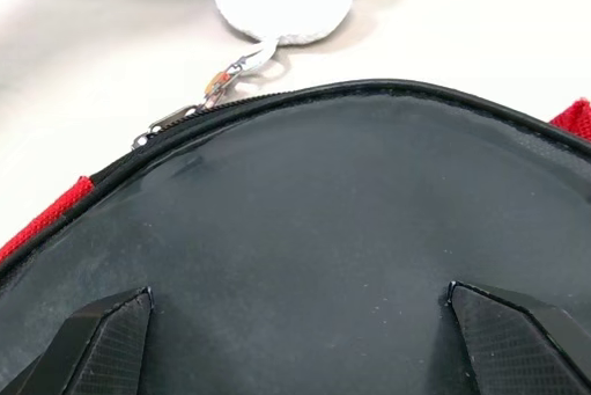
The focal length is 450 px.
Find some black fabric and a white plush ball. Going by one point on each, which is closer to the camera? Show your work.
Black fabric: pixel (300, 240), depth ~ 11.1 cm
White plush ball: pixel (300, 14), depth ~ 16.5 cm
Comparison: 11.1 < 16.5
Answer: black fabric
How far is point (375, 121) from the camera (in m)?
0.12
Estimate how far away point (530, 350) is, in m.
0.07
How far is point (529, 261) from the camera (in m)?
0.10
